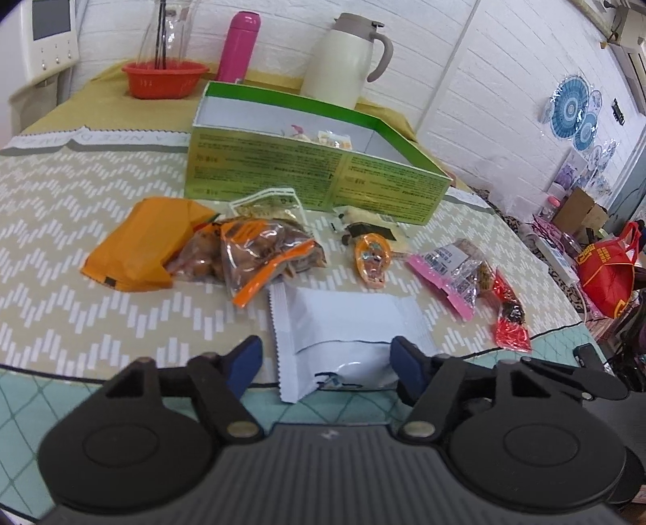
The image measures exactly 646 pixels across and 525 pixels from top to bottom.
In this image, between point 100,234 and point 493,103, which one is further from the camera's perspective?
point 493,103

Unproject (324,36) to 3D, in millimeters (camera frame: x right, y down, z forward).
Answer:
(-20, -520, 526)

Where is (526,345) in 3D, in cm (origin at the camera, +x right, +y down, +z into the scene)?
(20.4, 8.1, 26.1)

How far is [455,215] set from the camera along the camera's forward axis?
1.450ft

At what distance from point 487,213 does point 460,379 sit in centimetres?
53.9

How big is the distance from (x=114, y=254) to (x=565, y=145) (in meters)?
1.59

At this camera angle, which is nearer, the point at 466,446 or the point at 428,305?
the point at 466,446

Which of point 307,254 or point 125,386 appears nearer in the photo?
point 125,386

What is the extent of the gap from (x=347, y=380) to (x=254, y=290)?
0.231ft

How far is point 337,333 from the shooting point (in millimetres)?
160

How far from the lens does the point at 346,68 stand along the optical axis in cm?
54.2

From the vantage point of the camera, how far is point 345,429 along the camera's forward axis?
61 millimetres

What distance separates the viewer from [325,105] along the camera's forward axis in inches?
16.58

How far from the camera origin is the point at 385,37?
49.2 centimetres

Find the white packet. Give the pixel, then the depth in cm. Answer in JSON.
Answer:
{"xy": [343, 323], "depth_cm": 16.6}

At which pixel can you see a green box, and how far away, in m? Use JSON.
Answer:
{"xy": [315, 170], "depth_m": 0.267}

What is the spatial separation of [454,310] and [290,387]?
178mm

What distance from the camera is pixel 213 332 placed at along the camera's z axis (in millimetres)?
166

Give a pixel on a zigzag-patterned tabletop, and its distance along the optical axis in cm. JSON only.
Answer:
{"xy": [81, 210], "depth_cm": 18.7}

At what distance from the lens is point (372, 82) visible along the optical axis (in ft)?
2.27
